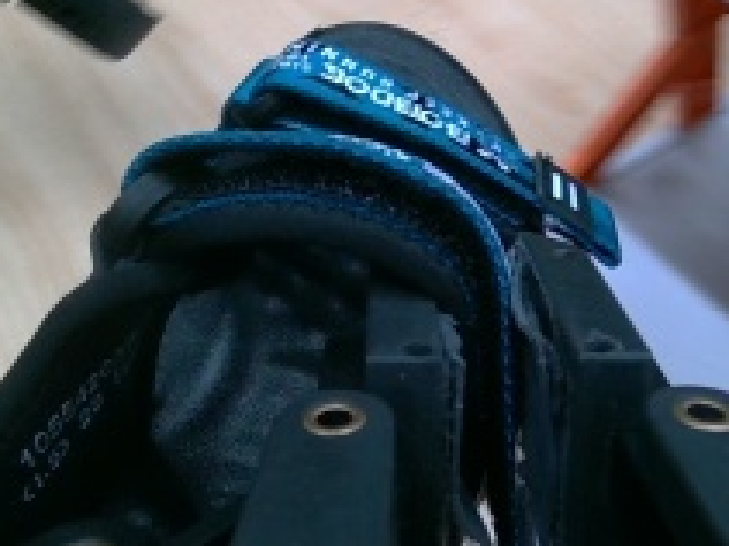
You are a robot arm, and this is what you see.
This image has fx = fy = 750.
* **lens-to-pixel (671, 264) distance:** 33.7 cm.
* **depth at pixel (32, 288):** 30.8 cm.
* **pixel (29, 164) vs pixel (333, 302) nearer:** Pixel (333, 302).
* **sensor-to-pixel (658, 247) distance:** 34.2 cm.
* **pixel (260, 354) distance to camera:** 10.4 cm.
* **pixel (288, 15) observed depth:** 44.0 cm.
